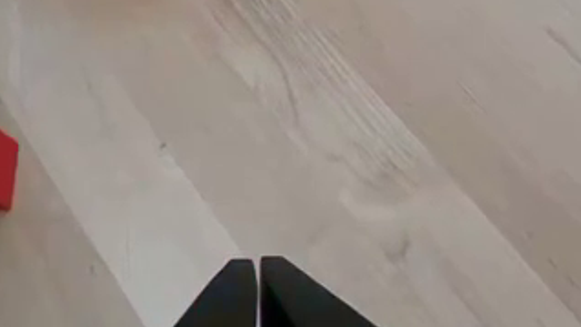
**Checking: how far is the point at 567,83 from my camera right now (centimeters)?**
The camera sees the point at 567,83 at a depth of 29.7 cm.

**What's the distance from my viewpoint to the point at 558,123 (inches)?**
In camera coordinates, the point at 558,123 has a depth of 11.3 in.

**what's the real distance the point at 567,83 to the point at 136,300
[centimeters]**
A string stretched from the point at 567,83 to the point at 136,300 would measure 22.1 cm.

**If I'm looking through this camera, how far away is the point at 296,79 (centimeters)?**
The point at 296,79 appears at a camera distance of 27.1 cm.

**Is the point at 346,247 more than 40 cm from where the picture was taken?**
No

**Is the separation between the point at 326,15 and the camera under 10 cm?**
No

